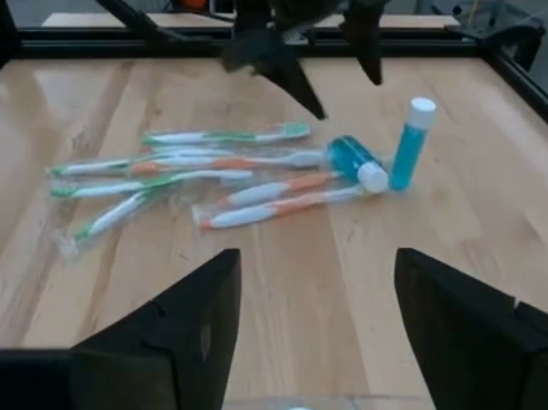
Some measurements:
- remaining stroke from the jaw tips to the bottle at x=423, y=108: 26.9 centimetres
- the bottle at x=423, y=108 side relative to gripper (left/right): right
